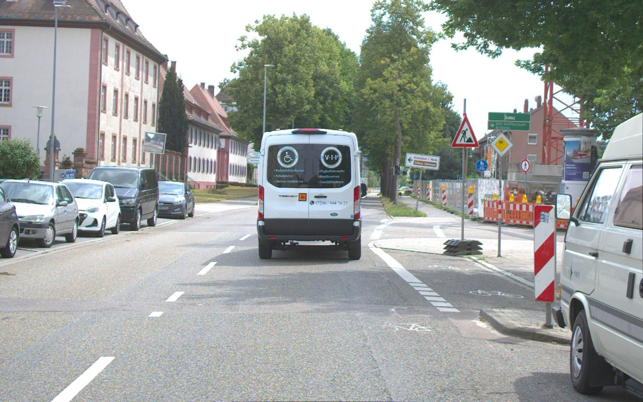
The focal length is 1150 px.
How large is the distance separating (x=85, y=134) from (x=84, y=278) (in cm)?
6234

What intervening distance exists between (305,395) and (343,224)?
42.1 ft

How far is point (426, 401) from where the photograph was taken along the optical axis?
814 centimetres

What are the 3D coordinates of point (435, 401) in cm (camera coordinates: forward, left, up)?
(810, -82, -143)

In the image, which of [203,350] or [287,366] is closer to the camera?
[287,366]

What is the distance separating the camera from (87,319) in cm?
1250

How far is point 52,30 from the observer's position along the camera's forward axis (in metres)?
78.5

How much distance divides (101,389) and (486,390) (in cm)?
289

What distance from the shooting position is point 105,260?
21478 millimetres

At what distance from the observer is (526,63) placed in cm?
2205

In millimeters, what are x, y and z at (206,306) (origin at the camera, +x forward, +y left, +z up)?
(14094, 1381, -1330)

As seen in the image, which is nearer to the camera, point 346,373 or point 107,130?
point 346,373

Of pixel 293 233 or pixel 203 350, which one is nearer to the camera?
pixel 203 350

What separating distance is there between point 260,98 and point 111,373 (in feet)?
225

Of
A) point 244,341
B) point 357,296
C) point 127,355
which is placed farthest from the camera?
point 357,296

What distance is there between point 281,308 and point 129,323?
7.36ft

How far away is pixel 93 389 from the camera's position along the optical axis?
8444 millimetres

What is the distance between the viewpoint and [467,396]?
8352 millimetres

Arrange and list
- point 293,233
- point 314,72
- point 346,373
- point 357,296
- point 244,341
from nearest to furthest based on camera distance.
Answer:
point 346,373 → point 244,341 → point 357,296 → point 293,233 → point 314,72

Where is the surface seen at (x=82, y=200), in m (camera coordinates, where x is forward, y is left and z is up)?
(27.03, 5.57, -0.08)

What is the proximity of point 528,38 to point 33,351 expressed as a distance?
494 inches

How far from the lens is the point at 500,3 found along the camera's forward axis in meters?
19.4

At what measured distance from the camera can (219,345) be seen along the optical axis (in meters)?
10.6
